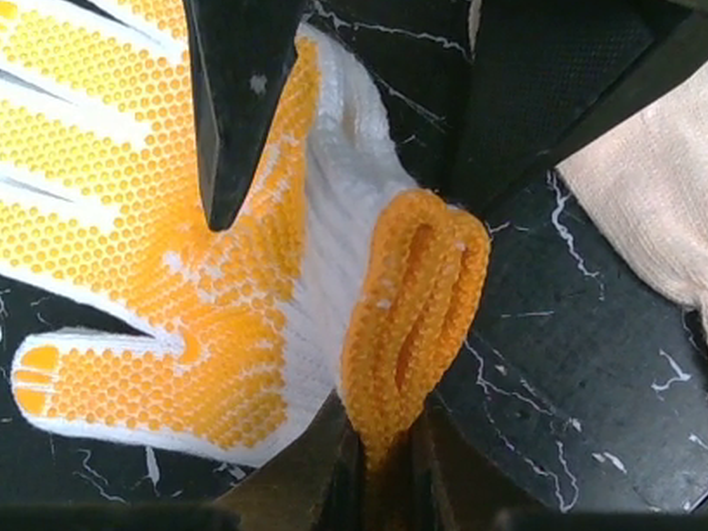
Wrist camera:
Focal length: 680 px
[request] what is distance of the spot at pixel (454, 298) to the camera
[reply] 11.5 cm
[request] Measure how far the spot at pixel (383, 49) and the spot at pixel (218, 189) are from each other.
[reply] 10.1 cm
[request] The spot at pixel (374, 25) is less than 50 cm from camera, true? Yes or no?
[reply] Yes
